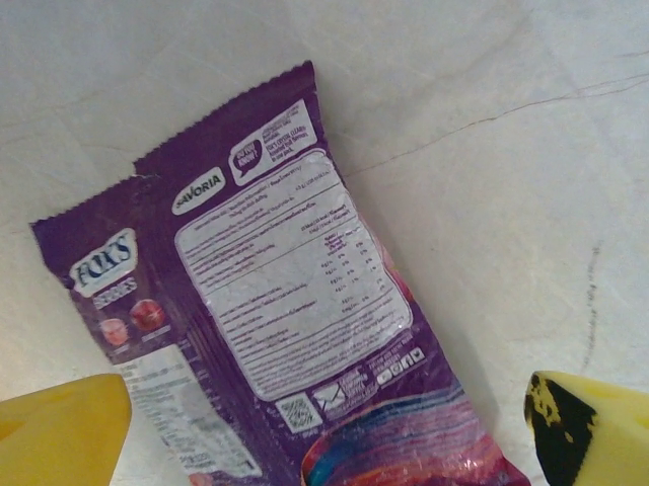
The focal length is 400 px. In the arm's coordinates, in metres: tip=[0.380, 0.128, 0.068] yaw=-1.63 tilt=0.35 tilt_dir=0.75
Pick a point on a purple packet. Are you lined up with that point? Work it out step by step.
Purple packet: pixel (300, 333)
Where the gripper would land: (350, 339)
Error right in the picture ≈ -0.015 m
Error up in the picture ≈ 0.001 m
Picture right, in the arm's axes = (cos(yaw), sin(yaw)) = (cos(-1.63), sin(-1.63)) = (-0.059, -0.998)
Picture up, in the arm's axes = (-sin(yaw), cos(yaw)) = (0.998, -0.059)
Move = error right × picture right + error up × picture up = -0.015 × (-0.059, -0.998) + 0.001 × (0.998, -0.059) = (0.002, 0.015) m
Target = tip + move = (0.380, 0.128) + (0.002, 0.015) = (0.382, 0.143) m
Length of the move = √(0.002² + 0.015²) = 0.015 m
Lined up (within 0.02 m)? 0.015 < 0.02, so yes
